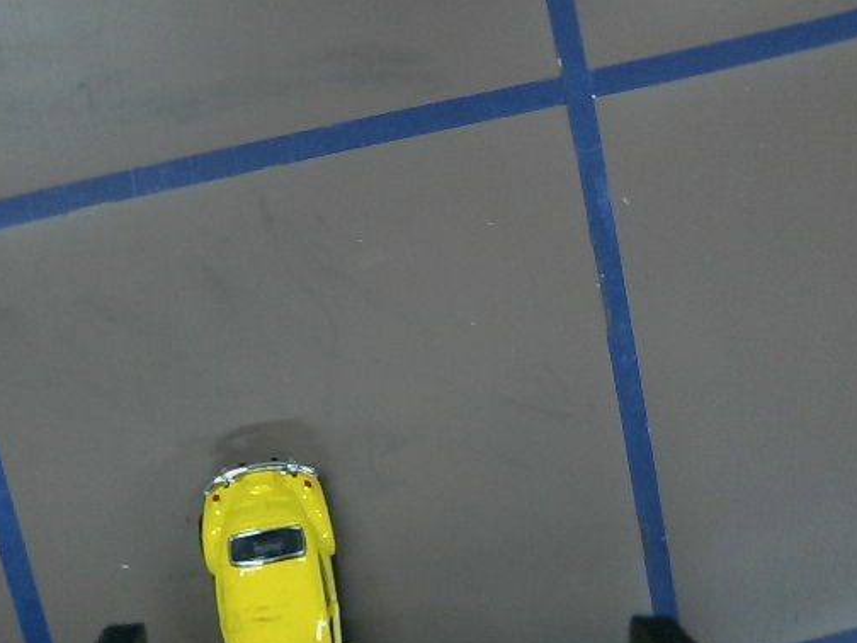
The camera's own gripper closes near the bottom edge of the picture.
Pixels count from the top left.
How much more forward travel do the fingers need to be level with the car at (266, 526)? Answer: around 0.109 meters
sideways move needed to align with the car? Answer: left by 0.032 meters
